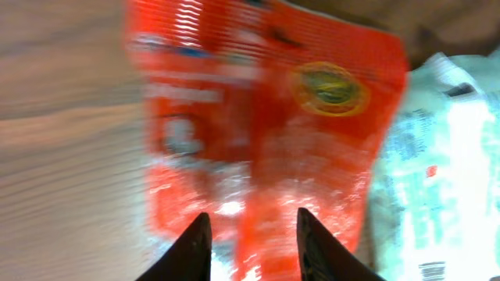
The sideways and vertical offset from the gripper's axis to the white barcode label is 0.09 m right and 0.04 m down.
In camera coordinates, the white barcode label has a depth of 0.13 m.
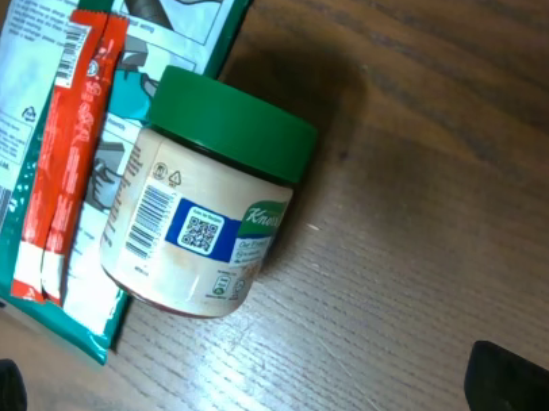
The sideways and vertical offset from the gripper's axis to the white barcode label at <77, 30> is 0.08 m left and 0.07 m up.
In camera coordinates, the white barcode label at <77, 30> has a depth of 0.22 m.
